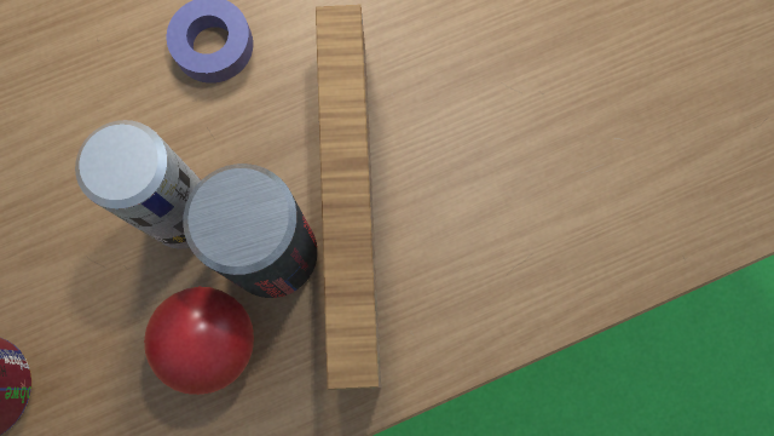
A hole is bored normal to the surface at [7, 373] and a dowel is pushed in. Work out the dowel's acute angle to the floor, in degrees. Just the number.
0
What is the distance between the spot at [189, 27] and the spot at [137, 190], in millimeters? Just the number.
198
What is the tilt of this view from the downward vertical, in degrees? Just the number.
13
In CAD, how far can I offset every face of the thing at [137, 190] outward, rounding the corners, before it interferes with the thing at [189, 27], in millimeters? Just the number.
79
